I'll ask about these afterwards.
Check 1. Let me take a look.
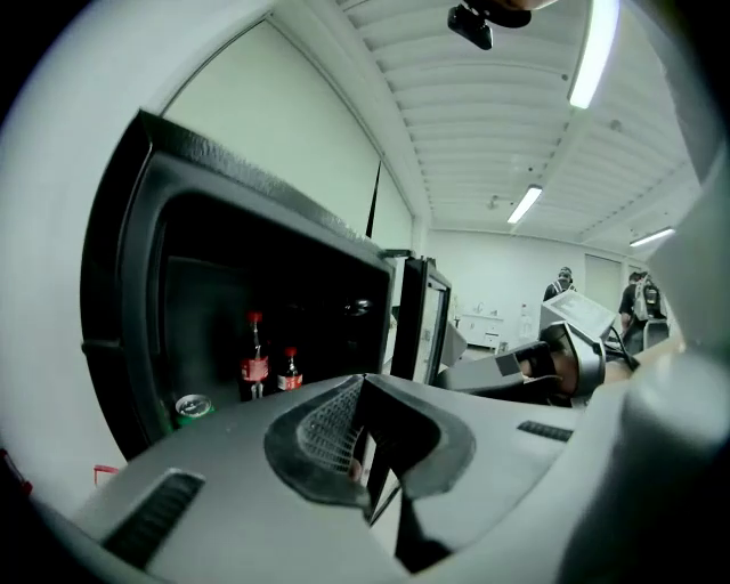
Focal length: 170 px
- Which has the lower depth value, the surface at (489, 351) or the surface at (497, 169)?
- The surface at (497, 169) is in front.
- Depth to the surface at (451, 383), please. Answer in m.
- The surface at (451, 383) sits about 0.13 metres away.
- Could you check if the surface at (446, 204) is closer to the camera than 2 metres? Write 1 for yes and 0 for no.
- 0
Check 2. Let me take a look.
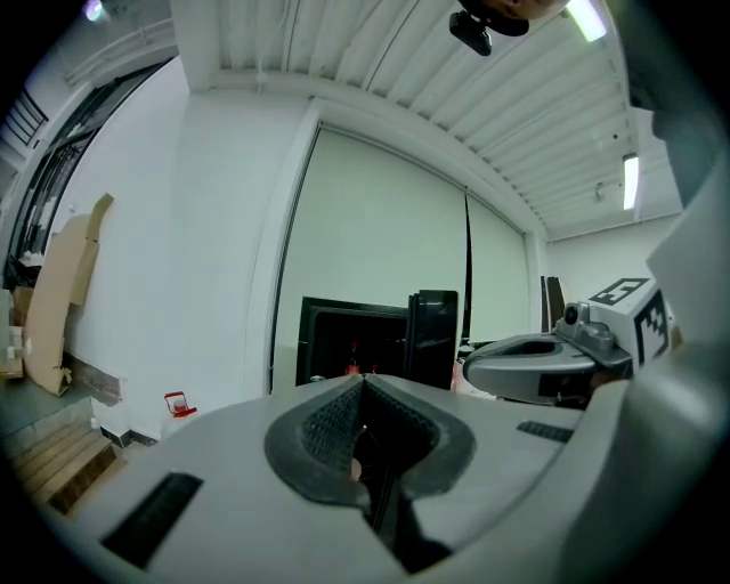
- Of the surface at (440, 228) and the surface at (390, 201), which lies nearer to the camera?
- It's the surface at (390, 201).
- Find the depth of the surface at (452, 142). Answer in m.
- It's roughly 1.34 metres from the lens.
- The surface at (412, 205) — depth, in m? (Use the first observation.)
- Approximately 2.86 metres.
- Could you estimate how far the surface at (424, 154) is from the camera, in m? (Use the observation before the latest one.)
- Maybe 1.88 metres.
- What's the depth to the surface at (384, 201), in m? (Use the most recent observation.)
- Estimated at 1.28 metres.
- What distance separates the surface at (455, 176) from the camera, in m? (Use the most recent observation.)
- 1.60 metres, roughly.
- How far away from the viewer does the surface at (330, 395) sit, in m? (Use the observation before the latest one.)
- Roughly 0.08 metres from the viewpoint.
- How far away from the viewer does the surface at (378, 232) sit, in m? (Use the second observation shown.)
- About 1.23 metres.
